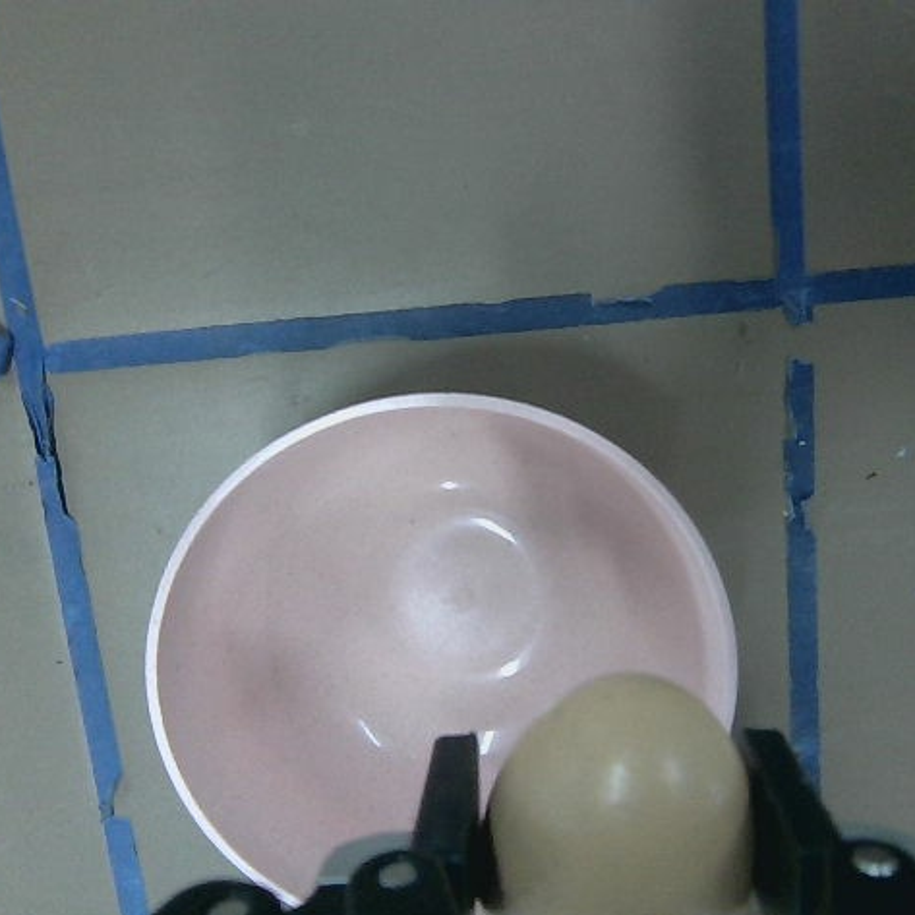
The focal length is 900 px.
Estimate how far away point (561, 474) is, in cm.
25.7
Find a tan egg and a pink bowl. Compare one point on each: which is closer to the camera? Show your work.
Tan egg: at (619, 817), depth ≈ 12.9 cm
Pink bowl: at (422, 565), depth ≈ 28.2 cm
Comparison: 12.9 < 28.2
Closer: tan egg
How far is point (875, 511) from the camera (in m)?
0.29
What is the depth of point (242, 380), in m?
0.28
